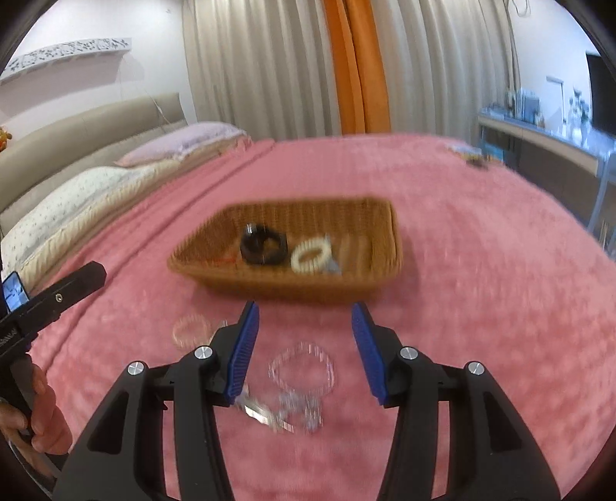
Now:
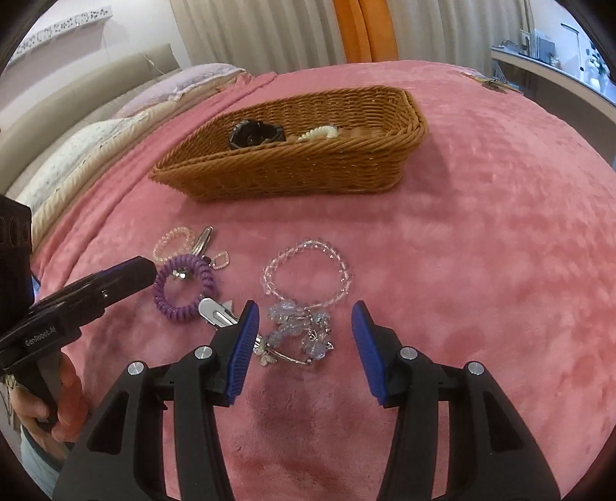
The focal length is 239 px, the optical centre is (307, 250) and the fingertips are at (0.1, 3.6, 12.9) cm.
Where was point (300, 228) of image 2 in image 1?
[298, 333]
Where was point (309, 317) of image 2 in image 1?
[306, 401]
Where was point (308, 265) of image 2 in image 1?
[304, 364]
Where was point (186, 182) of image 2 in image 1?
[202, 279]
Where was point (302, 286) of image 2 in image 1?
[300, 379]
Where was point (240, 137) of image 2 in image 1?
[248, 240]
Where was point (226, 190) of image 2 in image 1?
[235, 288]
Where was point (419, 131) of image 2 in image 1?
[395, 271]
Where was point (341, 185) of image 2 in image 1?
[332, 300]
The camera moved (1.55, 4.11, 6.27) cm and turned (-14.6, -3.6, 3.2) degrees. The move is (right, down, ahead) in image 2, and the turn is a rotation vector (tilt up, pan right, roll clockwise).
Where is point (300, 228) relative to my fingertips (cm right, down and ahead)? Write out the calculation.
In image 1: (298, 333)
Lens distortion: too large to triangulate
Estimated depth ≈ 18.8 cm
Right of the camera = (x − centre x) × depth ÷ focal length = (300 − 307) × 18.8 ÷ 239 = -0.6 cm
Down from the camera = (y − centre y) × depth ÷ focal length = (228 − 250) × 18.8 ÷ 239 = -1.7 cm
From the fingertips = (right, down, depth) − fingertips = (-0.6, -1.7, 18.8) − (0.1, 3.6, 12.9) = (-0.7, -5.3, 5.9) cm
Would the fingertips close on that exact spot? no
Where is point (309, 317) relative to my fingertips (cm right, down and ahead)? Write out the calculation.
In image 1: (306, 401)
Lens distortion: too large to triangulate
Estimated depth ≈ 13.2 cm
Right of the camera = (x − centre x) × depth ÷ focal length = (309 − 307) × 13.2 ÷ 239 = 0.1 cm
Down from the camera = (y − centre y) × depth ÷ focal length = (317 − 250) × 13.2 ÷ 239 = 3.7 cm
From the fingertips = (right, down, depth) − fingertips = (0.1, 3.7, 13.2) − (0.1, 3.6, 12.9) = (0.0, 0.1, 0.3) cm
Would the fingertips close on that exact spot? yes
